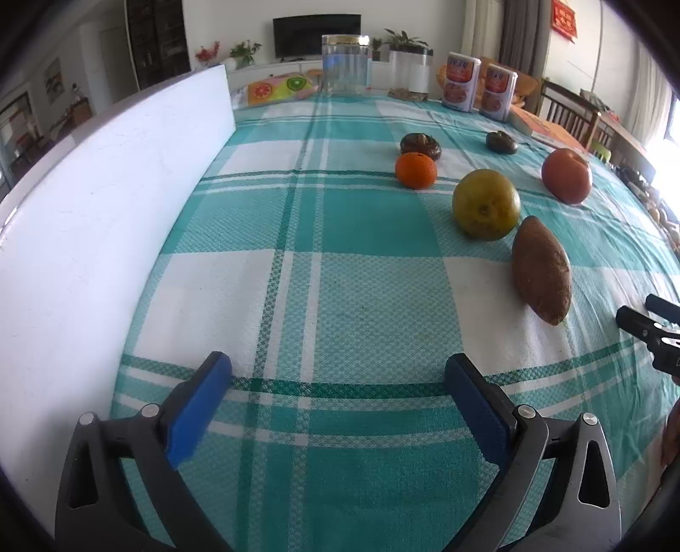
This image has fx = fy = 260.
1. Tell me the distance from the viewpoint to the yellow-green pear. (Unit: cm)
14 centimetres
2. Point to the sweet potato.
(541, 271)
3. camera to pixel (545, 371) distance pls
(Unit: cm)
10 centimetres
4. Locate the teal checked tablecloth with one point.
(348, 221)
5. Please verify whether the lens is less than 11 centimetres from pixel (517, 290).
no
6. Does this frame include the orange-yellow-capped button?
no
